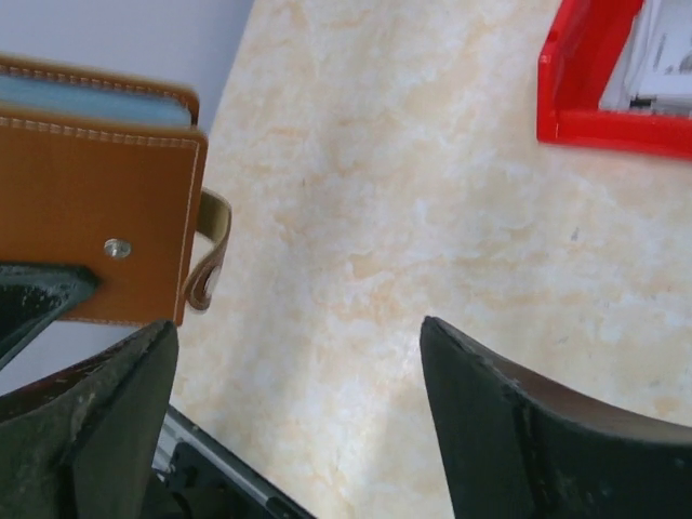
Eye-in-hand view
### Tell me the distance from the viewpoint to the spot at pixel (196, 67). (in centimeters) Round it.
68cm.

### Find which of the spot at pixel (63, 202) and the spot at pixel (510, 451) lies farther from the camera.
The spot at pixel (63, 202).

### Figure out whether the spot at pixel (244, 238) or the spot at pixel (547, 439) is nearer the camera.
The spot at pixel (547, 439).

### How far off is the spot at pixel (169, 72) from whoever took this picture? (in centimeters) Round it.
65cm.

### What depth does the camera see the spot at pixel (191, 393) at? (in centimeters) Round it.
57cm.

